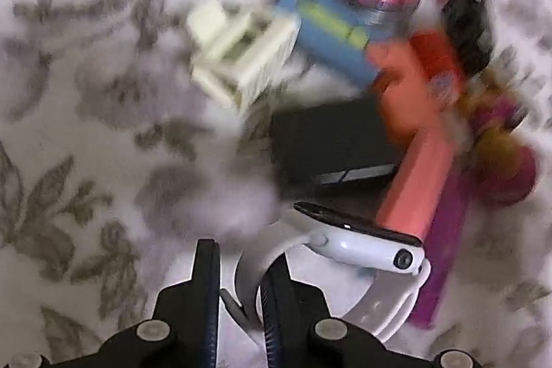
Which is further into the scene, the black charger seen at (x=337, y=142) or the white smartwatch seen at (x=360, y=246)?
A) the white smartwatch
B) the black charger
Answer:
B
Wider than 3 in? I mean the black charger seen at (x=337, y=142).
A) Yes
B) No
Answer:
B
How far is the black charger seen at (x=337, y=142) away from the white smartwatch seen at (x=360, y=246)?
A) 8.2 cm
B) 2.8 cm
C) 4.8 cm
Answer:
A
